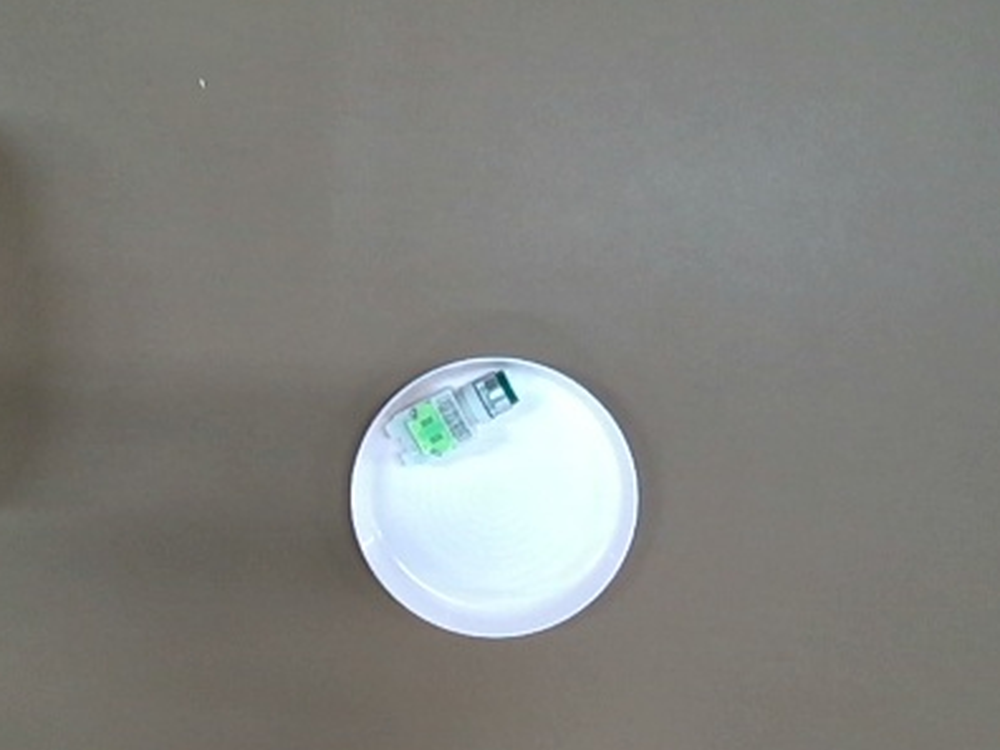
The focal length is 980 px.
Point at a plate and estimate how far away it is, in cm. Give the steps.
Pixel: (503, 536)
Endpoints: (352, 498), (637, 498)
Size in pixels = 637 − 352 = 285 px
Actual size ≈ 18.4 cm
Depth = focal length × actual size / size in pixels = 980 × 18.4 / 285 = 63.3 cm
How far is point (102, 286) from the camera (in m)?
0.634
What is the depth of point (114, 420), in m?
0.650
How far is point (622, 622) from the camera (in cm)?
65.9
